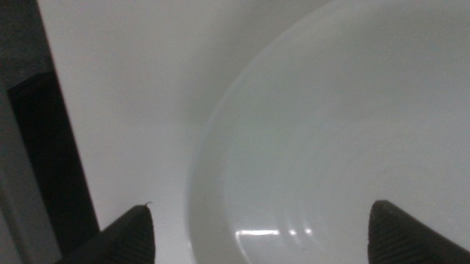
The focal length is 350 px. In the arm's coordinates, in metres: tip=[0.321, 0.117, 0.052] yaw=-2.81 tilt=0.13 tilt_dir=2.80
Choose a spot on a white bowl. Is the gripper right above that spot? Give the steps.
White bowl: at (354, 123)
Where the gripper would land: (249, 174)
Offset right in the picture ≈ 0.044 m
Offset up in the picture ≈ 0.022 m
Picture right, in the arm's axes = (cos(yaw), sin(yaw)) = (cos(-2.81), sin(-2.81)) = (-0.946, -0.326)
Picture up, in the arm's axes = (-sin(yaw), cos(yaw)) = (0.326, -0.946)
Move = offset right · picture right + offset up · picture up = 0.044 · (-0.946, -0.326) + 0.022 · (0.326, -0.946) = (-0.034, -0.035) m
New position = tip + move = (0.321, 0.117) + (-0.034, -0.035) = (0.287, 0.082) m
Distance to move = √((-0.034)² + (-0.035)²) = 0.049 m
Lined up (within 0.02 m)? 0.049 ≥ 0.02, so no
